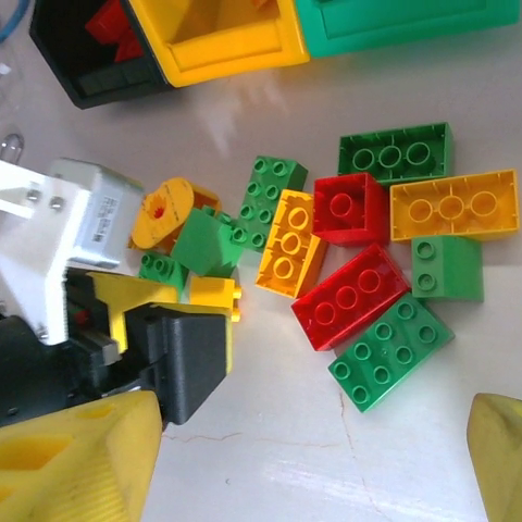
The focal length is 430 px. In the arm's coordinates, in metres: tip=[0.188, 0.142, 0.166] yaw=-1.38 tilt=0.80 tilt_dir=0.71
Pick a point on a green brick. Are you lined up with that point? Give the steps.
Green brick: at (392, 350)
Spot straight below the gripper: (444, 376)
Error right in the picture ≈ -0.023 m
Error up in the picture ≈ 0.014 m
Picture right, in the arm's axes = (cos(yaw), sin(yaw)) = (cos(-1.38), sin(-1.38)) = (0.190, -0.982)
Picture up, in the arm's axes = (-sin(yaw), cos(yaw)) = (0.982, 0.190)
Move = error right · picture right + error up · picture up = -0.023 · (0.190, -0.982) + 0.014 · (0.982, 0.190) = (0.009, 0.025) m
New position = tip + move = (0.188, 0.142) + (0.009, 0.025) = (0.197, 0.167) m
Length of the move = √(0.009² + 0.025²) = 0.027 m
Lined up (within 0.02 m)? 0.027 ≥ 0.02, so no
